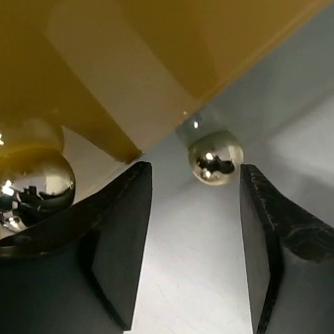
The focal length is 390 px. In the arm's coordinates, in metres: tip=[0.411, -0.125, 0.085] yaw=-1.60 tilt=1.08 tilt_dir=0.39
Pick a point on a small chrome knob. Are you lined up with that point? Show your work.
Small chrome knob: pixel (216, 158)
Where the gripper would land, going straight down: (194, 172)
Offset right in the picture: about 0.002 m
Offset up in the picture: about 0.005 m
Picture right, in the arm's axes = (cos(yaw), sin(yaw)) = (cos(-1.60), sin(-1.60)) = (-0.029, -1.000)
Picture up, in the arm's axes = (-sin(yaw), cos(yaw)) = (1.000, -0.029)
Move = offset right * picture right + offset up * picture up = 0.002 * (-0.029, -1.000) + 0.005 * (1.000, -0.029) = (0.005, -0.002) m
Target = tip + move = (0.411, -0.125) + (0.005, -0.002) = (0.416, -0.127) m
Distance to move = sqrt(0.005^2 + (-0.002)^2) = 0.005 m
Lined up (within 0.02 m)? 0.005 < 0.02, so yes
